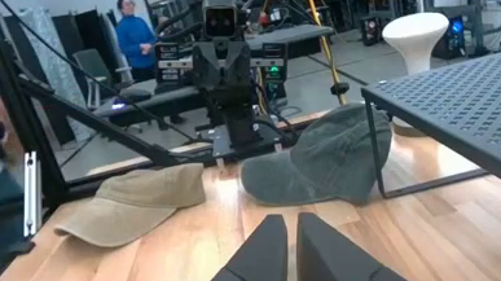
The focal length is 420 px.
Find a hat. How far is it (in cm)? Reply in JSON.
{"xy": [136, 200], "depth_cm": 58.9}
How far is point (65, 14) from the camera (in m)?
4.088
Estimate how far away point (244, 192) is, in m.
0.627
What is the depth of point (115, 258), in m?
0.527
